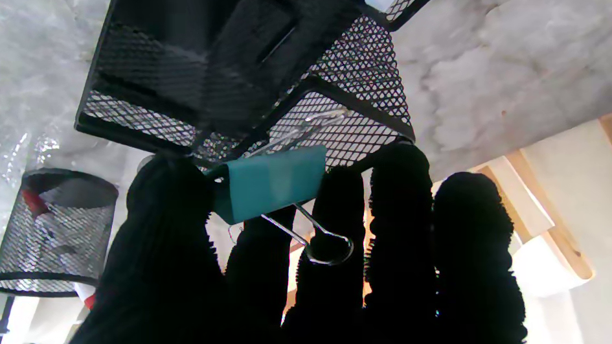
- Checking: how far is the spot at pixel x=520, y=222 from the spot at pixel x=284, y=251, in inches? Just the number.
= 10.5
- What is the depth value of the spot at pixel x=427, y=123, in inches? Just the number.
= 11.4
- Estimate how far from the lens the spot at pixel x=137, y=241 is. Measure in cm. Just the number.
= 7.1
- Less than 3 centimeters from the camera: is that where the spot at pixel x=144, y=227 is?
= No
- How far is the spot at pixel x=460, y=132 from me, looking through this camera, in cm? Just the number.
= 30.4
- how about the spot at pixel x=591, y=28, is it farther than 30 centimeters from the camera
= No
